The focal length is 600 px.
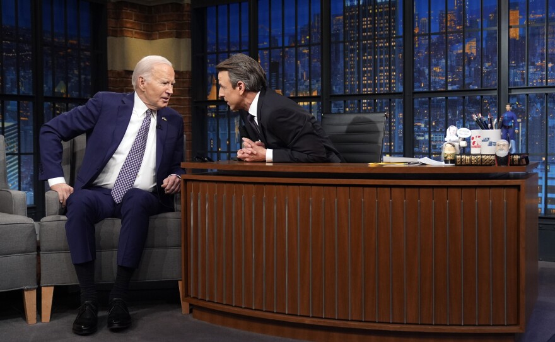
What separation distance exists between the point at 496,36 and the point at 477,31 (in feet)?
0.53

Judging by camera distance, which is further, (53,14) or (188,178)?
(53,14)

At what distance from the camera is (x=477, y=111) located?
515cm

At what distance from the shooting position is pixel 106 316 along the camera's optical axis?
3021 millimetres

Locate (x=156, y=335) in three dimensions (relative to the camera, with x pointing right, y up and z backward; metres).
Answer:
(-0.55, -0.74, -2.72)

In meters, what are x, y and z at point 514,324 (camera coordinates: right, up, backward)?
(0.94, -0.61, -2.41)

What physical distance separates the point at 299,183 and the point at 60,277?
127 centimetres

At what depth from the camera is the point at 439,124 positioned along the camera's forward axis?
5285mm

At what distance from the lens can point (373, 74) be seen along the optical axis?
5453mm

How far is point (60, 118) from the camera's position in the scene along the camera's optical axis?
10.2 feet

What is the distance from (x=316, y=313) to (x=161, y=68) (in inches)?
59.0

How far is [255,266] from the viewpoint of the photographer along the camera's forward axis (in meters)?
2.72

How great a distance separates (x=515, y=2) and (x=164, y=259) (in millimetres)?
3575

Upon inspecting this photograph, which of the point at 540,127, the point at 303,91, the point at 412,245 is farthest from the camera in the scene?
the point at 303,91

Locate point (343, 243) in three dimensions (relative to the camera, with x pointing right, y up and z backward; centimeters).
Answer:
(28, -30, -255)

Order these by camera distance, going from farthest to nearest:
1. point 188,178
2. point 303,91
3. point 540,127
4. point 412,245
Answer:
point 303,91 > point 540,127 > point 188,178 > point 412,245

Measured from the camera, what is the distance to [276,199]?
2658 millimetres

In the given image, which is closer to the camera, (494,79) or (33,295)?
(33,295)

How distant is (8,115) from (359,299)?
13.1ft

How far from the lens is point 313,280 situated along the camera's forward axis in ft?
8.54

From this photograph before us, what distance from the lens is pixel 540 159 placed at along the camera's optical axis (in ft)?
16.1

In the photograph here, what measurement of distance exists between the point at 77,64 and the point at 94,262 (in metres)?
3.41

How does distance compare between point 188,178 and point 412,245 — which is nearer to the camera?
point 412,245
